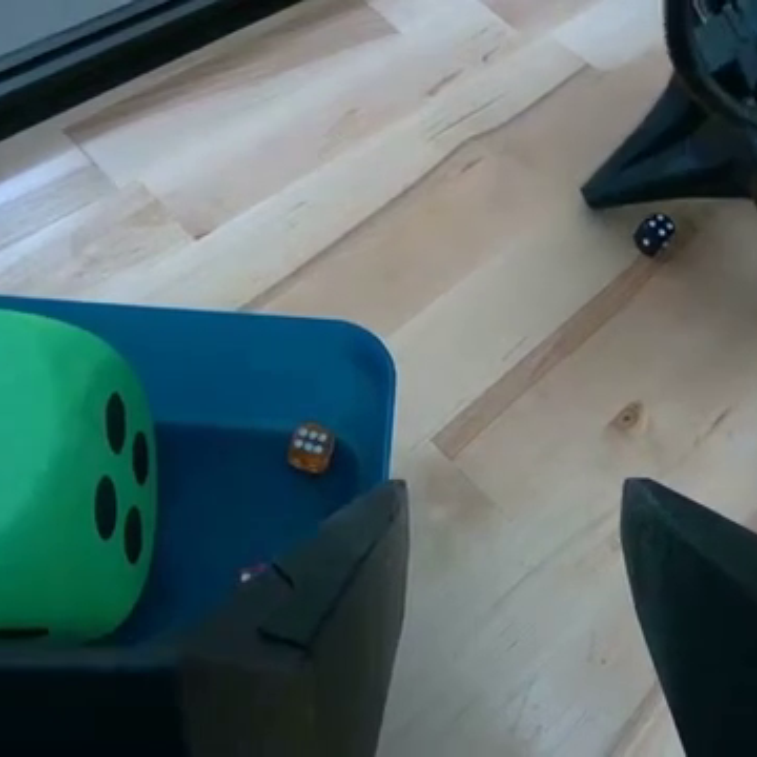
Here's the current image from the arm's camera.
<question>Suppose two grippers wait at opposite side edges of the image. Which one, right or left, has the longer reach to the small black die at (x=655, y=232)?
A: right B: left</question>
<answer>B</answer>
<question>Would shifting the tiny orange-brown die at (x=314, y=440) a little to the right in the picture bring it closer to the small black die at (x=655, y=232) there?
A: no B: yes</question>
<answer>B</answer>
